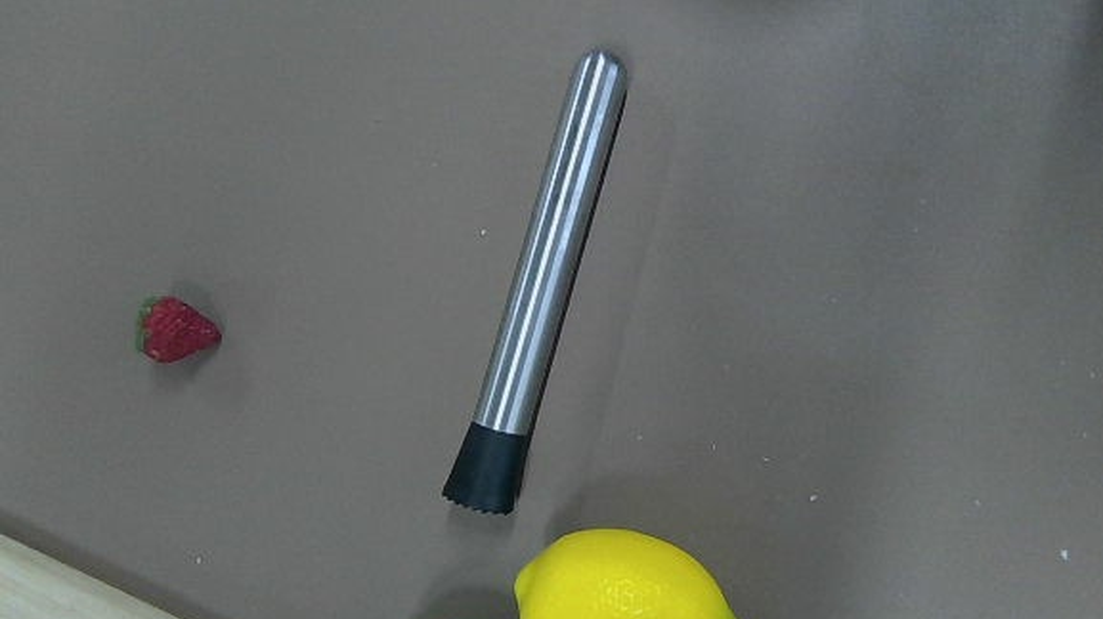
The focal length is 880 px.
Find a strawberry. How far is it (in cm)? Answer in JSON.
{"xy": [173, 333], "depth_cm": 42.3}
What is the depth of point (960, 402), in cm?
35.8
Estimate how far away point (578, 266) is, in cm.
39.9
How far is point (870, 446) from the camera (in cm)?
36.5
